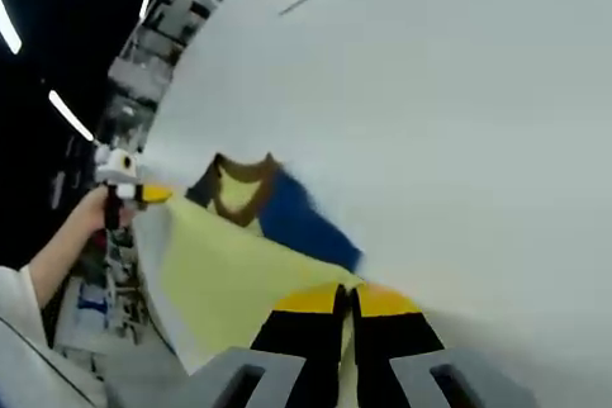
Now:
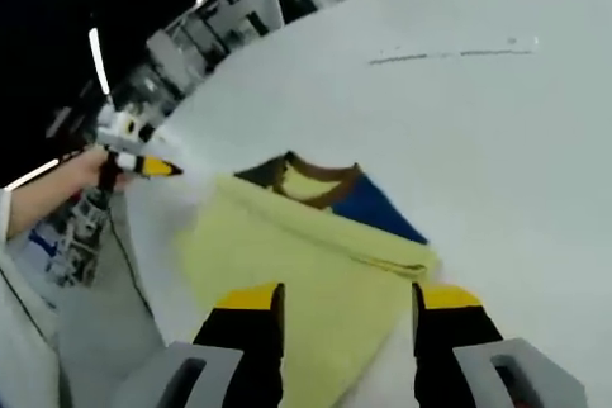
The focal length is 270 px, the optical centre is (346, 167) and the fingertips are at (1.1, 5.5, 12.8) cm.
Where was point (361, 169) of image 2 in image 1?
[275, 159]
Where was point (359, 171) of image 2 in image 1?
[274, 163]
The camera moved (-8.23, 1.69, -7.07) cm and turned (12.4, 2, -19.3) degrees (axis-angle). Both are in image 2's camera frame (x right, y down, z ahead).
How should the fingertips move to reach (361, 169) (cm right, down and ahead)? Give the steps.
In image 1: (275, 159)
Lens distortion: small
Corrected for the turn = (275, 159) rotated by (-12.4, -2, 19.3) degrees = (261, 192)
Shift in x = 261 − 361 = -100 px
Pixels from centre = 261 − 346 = -85 px
Depth = (focal length × move right − pixels from centre × move ahead) / shift = (270 × (-8.23) − (-85) × (-7.07)) / (-100) = (-2222.1 − 600.95) / (-100) = -2823.05 / (-100) = 28.2 cm
Right of the camera = (x − centre x) × depth / focal length = (361 − 346) × 28.2 / 270 = 1.6 cm
Down from the camera = (y − centre y) × depth / focal length = (169 − 167) × 28.2 / 270 = 0.2 cm
From the fingertips = (right, down, depth) − fingertips = (1.6, 0.2, 28.2) − (1.1, 5.5, 12.8) = (0.5, -5.3, 15.4) cm
If I closed now, would that point be between the fingertips? no
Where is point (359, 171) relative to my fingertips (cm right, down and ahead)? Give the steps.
In image 1: (274, 163)
Lens distortion: small
Corrected for the turn = (274, 163) rotated by (-12.4, -2, 19.3) degrees = (259, 195)
Shift in x = 259 − 359 = -100 px
Pixels from centre = 259 − 346 = -87 px
Depth = (focal length × move right − pixels from centre × move ahead) / shift = (270 × (-8.23) − (-87) × (-7.07)) / (-100) = (-2222.1 − 615.09) / (-100) = -2837.19 / (-100) = 28.4 cm
Right of the camera = (x − centre x) × depth / focal length = (359 − 346) × 28.4 / 270 = 1.4 cm
Down from the camera = (y − centre y) × depth / focal length = (171 − 167) × 28.4 / 270 = 0.4 cm
From the fingertips = (right, down, depth) − fingertips = (1.4, 0.4, 28.4) − (1.1, 5.5, 12.8) = (0.3, -5.1, 15.6) cm
If I closed now, would that point be between the fingertips? no
